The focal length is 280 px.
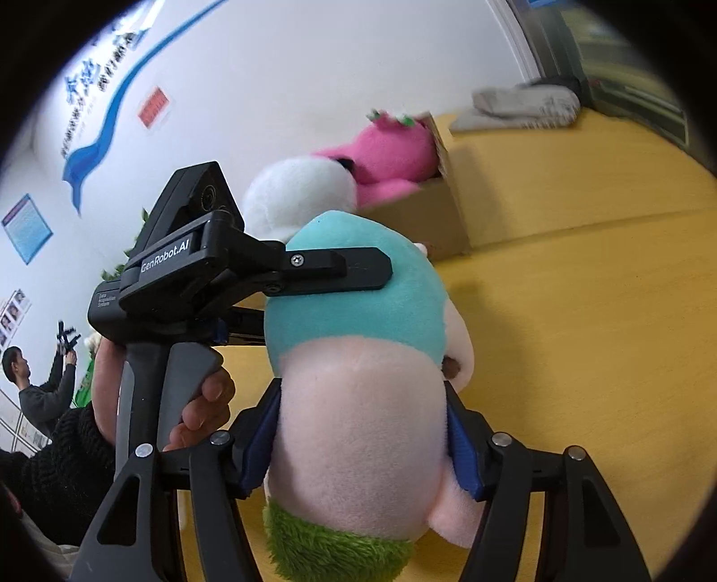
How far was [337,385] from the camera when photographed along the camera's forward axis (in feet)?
0.295

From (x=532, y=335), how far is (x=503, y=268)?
0.242ft

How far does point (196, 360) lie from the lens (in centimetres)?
13.3

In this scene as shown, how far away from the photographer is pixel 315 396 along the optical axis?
9.0 cm

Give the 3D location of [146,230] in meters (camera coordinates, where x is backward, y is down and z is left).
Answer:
(-0.122, -0.047, 0.127)

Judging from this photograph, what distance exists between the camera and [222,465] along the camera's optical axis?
62mm

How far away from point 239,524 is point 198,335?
11.4 centimetres

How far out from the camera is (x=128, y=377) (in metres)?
0.118

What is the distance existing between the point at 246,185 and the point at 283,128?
338 mm

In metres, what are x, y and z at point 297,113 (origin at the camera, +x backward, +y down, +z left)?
(-0.810, -0.722, 0.233)

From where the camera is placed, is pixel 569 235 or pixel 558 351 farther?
pixel 569 235

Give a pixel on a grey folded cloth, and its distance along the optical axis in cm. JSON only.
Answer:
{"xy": [523, 104], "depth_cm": 39.5}

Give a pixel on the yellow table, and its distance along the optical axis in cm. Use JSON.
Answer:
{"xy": [582, 314], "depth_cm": 15.2}

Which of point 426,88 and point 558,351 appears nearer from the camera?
point 558,351

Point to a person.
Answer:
(40, 394)

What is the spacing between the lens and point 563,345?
0.148 m

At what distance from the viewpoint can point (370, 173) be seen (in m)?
0.349

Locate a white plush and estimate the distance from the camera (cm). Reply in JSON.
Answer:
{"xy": [300, 196], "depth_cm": 28.8}

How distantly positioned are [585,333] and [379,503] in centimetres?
17.2

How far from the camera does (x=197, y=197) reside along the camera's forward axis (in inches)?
5.56

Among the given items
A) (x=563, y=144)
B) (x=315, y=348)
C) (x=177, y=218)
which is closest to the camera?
(x=315, y=348)
